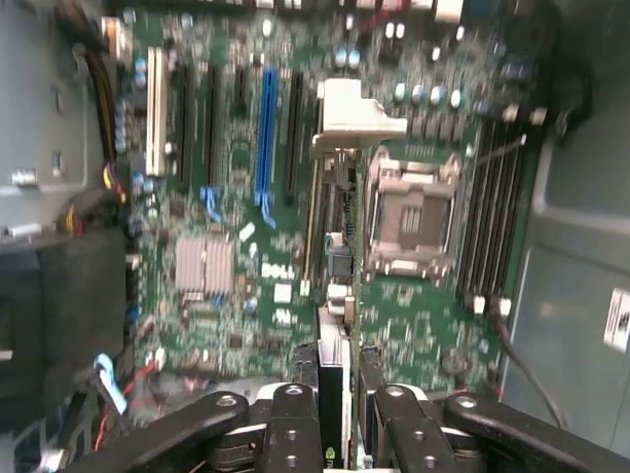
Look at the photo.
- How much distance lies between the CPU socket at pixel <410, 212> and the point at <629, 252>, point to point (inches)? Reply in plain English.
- A straight line from the CPU socket at pixel <410, 212> to the point at <629, 252> would be 5.5 in long.
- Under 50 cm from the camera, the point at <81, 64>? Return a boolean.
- True
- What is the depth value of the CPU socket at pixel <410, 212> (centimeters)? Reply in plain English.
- The CPU socket at pixel <410, 212> is at a depth of 31.5 cm.
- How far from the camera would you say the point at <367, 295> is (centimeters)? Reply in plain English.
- The z-distance from the camera to the point at <367, 295> is 32.7 cm.
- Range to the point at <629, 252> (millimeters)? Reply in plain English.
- The camera is separated from the point at <629, 252> by 217 mm.
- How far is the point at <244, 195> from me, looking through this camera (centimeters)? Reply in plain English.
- The range from the camera to the point at <244, 195> is 31.4 cm.
